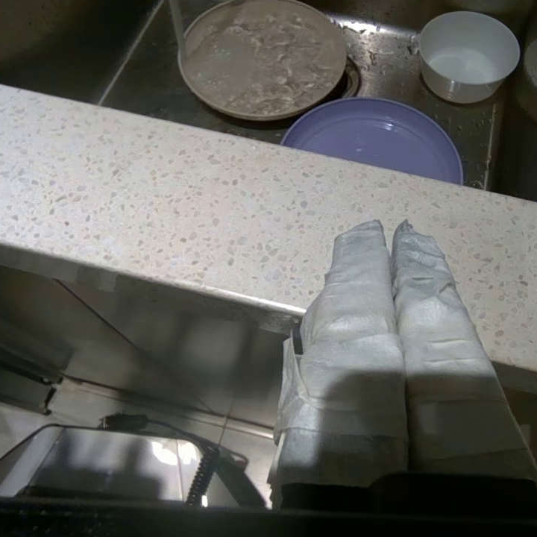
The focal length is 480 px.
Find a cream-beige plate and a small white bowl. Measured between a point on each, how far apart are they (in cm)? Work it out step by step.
Cream-beige plate: pixel (263, 58), depth ≈ 58.9 cm
Small white bowl: pixel (468, 54), depth ≈ 59.9 cm
Gap in the image plane ≈ 25.4 cm
Depth gap = 59.9 - 58.9 = 1.0 cm
Total distance = sqrt(gap in the image plane^2 + depth gap^2) = sqrt(25.4^2 + 1.0^2) = 25.4 cm
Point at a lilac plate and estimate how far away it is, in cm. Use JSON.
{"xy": [375, 139], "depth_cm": 55.0}
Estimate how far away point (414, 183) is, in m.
0.274
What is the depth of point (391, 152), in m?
0.544
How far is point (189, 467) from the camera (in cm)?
75.1
